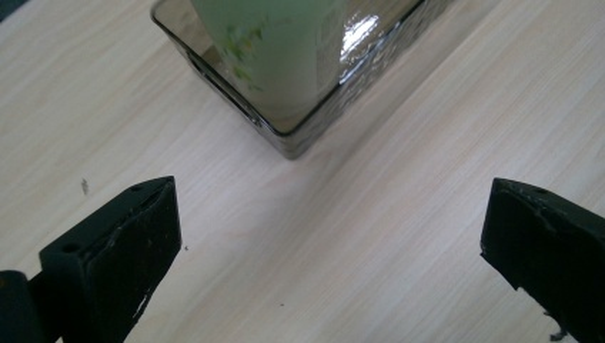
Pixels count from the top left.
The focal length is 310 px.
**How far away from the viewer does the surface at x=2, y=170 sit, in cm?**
30.4 cm

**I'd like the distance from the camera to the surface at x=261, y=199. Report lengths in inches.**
11.1 in

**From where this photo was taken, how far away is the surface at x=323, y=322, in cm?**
25.8 cm

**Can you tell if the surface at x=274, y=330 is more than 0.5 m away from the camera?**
No

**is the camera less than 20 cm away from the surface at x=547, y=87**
No

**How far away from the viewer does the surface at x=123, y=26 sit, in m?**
0.330 m

